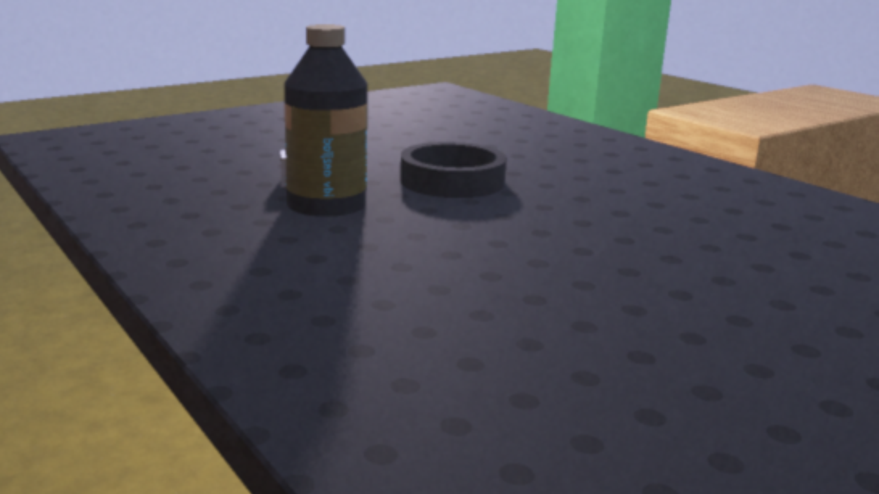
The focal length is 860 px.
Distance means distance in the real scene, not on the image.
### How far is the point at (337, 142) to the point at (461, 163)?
17.9cm

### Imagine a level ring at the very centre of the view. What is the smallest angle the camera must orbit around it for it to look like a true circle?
68°

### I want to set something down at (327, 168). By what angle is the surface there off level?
90°

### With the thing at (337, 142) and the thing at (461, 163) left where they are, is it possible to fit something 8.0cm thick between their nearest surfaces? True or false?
false

